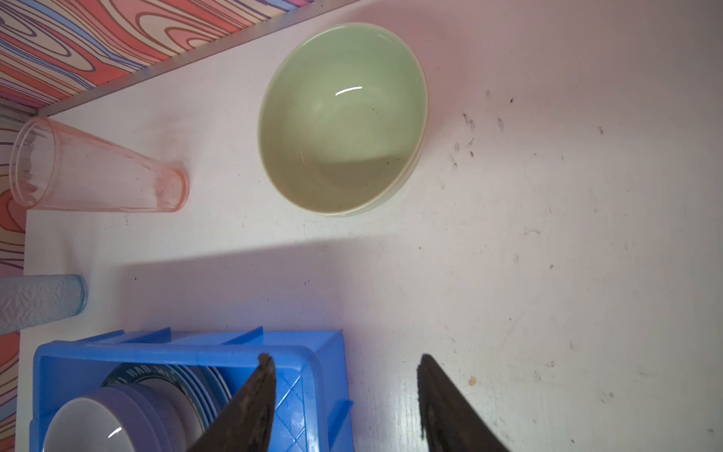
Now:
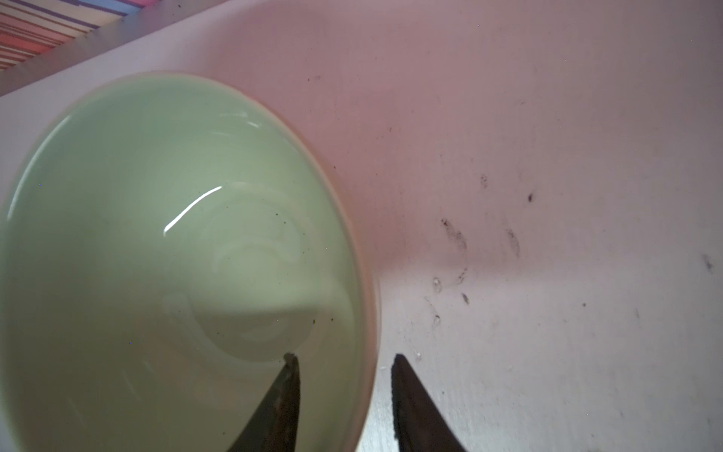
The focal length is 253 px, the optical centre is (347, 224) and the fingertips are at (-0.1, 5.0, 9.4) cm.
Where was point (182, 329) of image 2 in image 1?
[312, 169]
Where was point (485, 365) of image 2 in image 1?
[479, 188]
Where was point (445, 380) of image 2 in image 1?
[456, 197]
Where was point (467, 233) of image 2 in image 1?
[475, 120]
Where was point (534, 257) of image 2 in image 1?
[510, 131]
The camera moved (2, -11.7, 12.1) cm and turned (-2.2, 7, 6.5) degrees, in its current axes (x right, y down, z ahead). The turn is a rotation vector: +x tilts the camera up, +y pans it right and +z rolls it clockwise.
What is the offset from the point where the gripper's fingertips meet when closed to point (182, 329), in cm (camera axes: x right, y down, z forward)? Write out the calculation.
Same point in image 1: (312, 169)
Lens distortion: small, but non-square pixels can throw off triangulation
Estimated depth: about 13.2 cm
Right of the camera: about -8.6 cm
Down from the camera: about 5.1 cm
From the fingertips = (right, down, depth) - fingertips = (-8.6, 5.1, 13.2) - (-0.1, 5.0, 9.4) = (-8.5, 0.1, 3.8) cm
Would closing now pinch that exact spot? no
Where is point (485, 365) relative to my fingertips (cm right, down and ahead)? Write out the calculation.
Same point in image 1: (479, 188)
Lens distortion: small
Corrected for the turn = (479, 188) rotated by (2.2, -7, -6.5) degrees = (438, 168)
Parallax in y = 168 - 365 = -197 px
Pixels from centre = 168 - 224 = -56 px
Depth = (focal length * move down - pixels from centre * move ahead) / parallax = (253 * (-11.7) - (-56) * 12.1) / (-197) = (-2960.1 - (-677.6)) / (-197) = -2282.5 / (-197) = 11.6 cm
Right of the camera: about 6.4 cm
Down from the camera: about 6.1 cm
From the fingertips = (right, down, depth) - fingertips = (6.4, 6.1, 11.6) - (-0.1, 5.0, 9.4) = (6.5, 1.1, 2.2) cm
Would closing now pinch that exact spot? no
